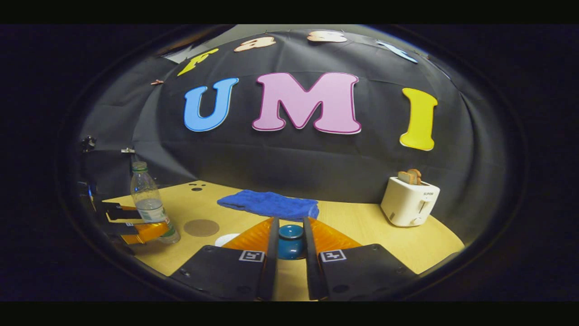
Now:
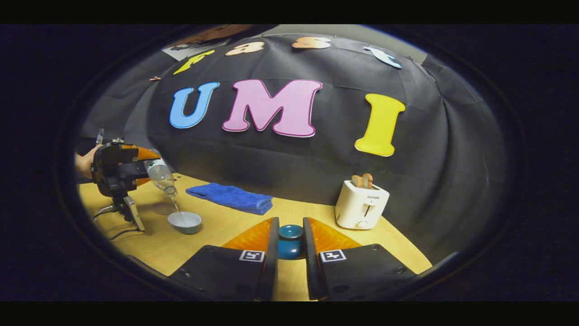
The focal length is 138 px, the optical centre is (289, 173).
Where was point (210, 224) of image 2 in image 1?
hidden
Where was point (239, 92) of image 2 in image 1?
[266, 86]
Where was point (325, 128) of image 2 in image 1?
[368, 124]
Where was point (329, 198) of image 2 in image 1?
[375, 197]
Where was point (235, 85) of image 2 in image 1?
[259, 79]
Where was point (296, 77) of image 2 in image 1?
[327, 69]
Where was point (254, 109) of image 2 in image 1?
[289, 104]
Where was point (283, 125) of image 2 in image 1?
[326, 121]
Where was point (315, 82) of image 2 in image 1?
[350, 75]
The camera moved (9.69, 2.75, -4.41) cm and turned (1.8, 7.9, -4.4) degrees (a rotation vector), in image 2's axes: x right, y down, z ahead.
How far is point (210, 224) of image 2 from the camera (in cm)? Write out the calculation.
Same point in image 1: hidden, so can't triangulate
Depth by eye ~ 28.1 cm
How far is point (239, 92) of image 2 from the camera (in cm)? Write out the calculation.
Same point in image 1: (266, 86)
Lens distortion: too large to triangulate
Depth by eye ~ 43.5 cm
